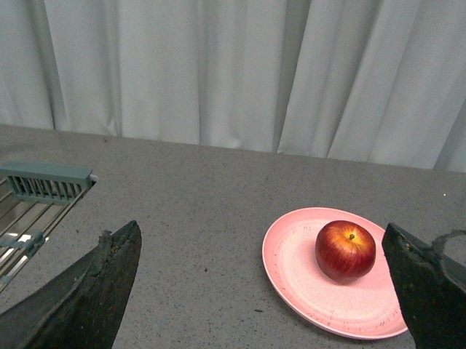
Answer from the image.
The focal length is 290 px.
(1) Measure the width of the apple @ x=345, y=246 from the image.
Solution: 77 millimetres
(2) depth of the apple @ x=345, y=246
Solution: 381 millimetres
